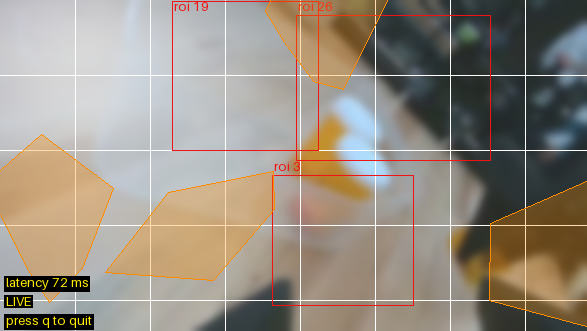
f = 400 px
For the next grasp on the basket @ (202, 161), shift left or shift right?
Left.

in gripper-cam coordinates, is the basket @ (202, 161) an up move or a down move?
Up.

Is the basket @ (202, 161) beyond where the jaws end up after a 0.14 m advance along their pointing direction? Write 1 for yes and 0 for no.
0

